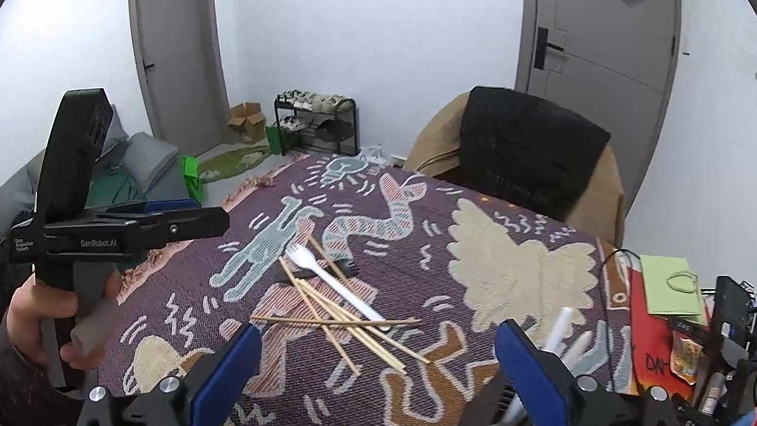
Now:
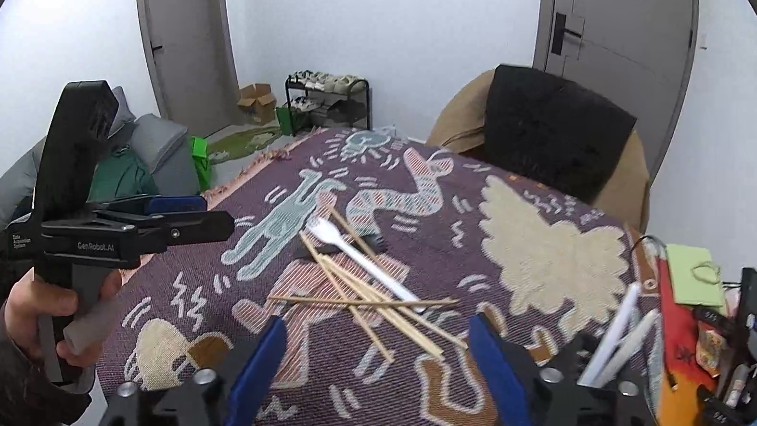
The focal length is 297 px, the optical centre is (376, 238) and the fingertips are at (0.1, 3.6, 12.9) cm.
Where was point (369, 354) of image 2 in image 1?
[339, 368]
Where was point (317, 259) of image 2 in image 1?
[295, 282]
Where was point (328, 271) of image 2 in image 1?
[304, 293]
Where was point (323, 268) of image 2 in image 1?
[300, 291]
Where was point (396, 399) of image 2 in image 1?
[362, 408]
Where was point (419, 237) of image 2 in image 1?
[390, 261]
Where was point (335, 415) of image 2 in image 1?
[308, 421]
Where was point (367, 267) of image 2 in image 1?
[339, 290]
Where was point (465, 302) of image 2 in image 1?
[428, 320]
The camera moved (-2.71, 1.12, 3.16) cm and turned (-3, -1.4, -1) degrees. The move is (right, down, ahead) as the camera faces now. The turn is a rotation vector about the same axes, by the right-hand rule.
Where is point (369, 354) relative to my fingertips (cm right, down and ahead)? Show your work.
Same point in image 1: (339, 368)
Lens distortion: too large to triangulate
Depth by eye ≈ 25.8 cm
Right of the camera ≈ -0.6 cm
Down from the camera ≈ 10.7 cm
From the fingertips = (right, down, depth) - fingertips = (-0.6, 10.7, 25.8) - (0.1, 3.6, 12.9) = (-0.7, 7.1, 12.9) cm
Would the fingertips close on that exact spot? no
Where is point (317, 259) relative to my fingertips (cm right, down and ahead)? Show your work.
Same point in image 1: (295, 282)
Lens distortion: too large to triangulate
Depth by eye ≈ 32.8 cm
Right of the camera = (x - centre x) × depth / focal length = (317 - 376) × 32.8 / 297 = -6.5 cm
Down from the camera = (y - centre y) × depth / focal length = (259 - 238) × 32.8 / 297 = 2.3 cm
From the fingertips = (right, down, depth) - fingertips = (-6.5, 2.3, 32.8) - (0.1, 3.6, 12.9) = (-6.6, -1.3, 19.9) cm
Would the fingertips close on that exact spot? no
